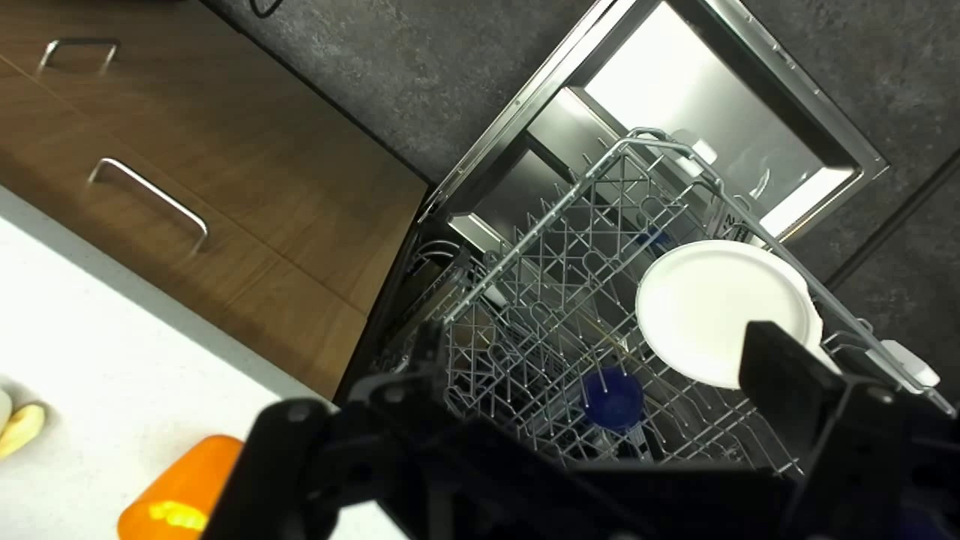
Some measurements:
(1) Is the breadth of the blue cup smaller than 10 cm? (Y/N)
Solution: Y
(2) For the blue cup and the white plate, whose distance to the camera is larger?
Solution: the blue cup
